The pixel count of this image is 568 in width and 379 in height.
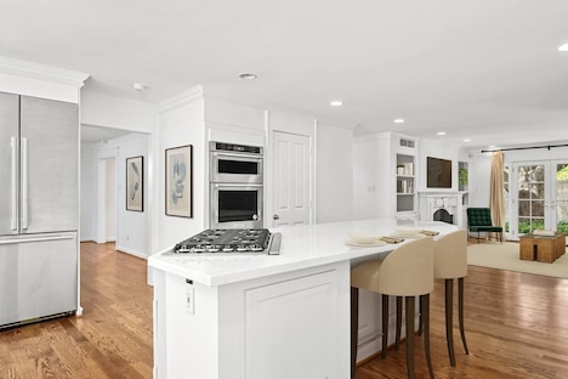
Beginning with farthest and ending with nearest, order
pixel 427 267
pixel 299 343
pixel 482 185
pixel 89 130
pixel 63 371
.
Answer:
pixel 482 185 > pixel 89 130 > pixel 63 371 > pixel 427 267 > pixel 299 343

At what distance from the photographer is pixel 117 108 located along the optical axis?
15.1 feet

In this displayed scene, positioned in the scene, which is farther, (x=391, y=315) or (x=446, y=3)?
(x=391, y=315)

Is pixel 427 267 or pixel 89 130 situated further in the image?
pixel 89 130

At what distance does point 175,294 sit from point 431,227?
235 centimetres

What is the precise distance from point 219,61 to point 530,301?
13.5 ft

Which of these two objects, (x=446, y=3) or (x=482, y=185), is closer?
(x=446, y=3)

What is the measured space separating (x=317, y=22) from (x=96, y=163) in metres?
7.82

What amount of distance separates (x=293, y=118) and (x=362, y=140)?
2792 millimetres

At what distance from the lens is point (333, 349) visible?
198 cm

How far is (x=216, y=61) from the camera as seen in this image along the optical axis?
3333 mm

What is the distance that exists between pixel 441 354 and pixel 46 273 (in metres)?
3.51

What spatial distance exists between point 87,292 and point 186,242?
131 inches

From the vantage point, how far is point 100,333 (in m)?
3.31

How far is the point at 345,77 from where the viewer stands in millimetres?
3737

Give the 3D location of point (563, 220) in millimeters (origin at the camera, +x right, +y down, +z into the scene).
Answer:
(6423, 710, 8353)

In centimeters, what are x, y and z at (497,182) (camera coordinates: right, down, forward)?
(537, -17, 927)

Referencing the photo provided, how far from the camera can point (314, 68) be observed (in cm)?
349

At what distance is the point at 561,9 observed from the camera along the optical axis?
2.30m

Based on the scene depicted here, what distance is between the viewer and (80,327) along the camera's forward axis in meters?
3.48

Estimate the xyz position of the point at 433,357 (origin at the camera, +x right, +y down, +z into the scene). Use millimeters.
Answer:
(1097, 1227, 2691)

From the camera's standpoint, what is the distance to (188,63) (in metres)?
3.41

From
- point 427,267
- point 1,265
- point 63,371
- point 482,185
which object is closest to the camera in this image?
point 427,267
